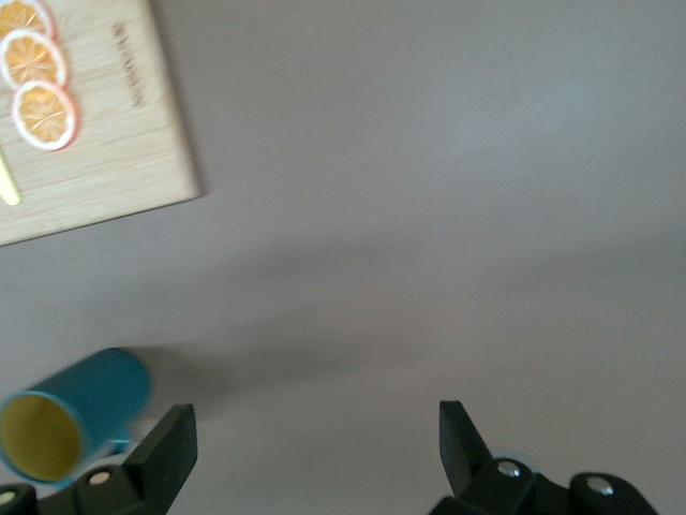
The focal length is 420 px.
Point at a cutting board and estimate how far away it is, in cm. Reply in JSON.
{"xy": [124, 165], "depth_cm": 37.0}
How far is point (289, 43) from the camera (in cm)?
35.3
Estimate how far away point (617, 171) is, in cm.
34.2
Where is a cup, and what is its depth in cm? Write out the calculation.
Pixel: (58, 424)
Opposite edges: (53, 374), (95, 456)
Size in pixels = √((95 − 53)² + (456 − 374)²) = 92 px
True size ≈ 7.7 cm
Depth = focal length × true size / size in pixels = 420 × 7.7 / 92 = 35.2 cm
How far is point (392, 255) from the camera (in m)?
0.37
